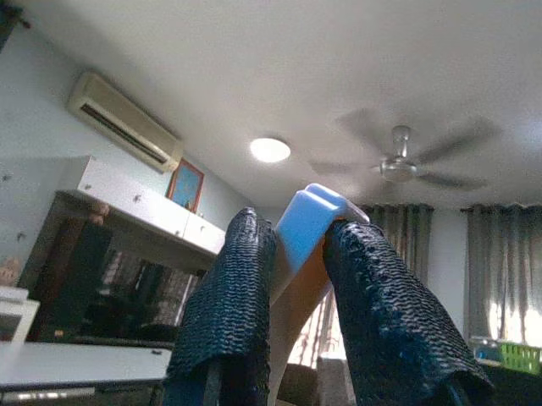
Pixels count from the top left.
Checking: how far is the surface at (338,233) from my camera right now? 8.5 centimetres
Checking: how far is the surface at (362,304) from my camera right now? 6.4 centimetres
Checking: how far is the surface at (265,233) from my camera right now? 8.5 centimetres
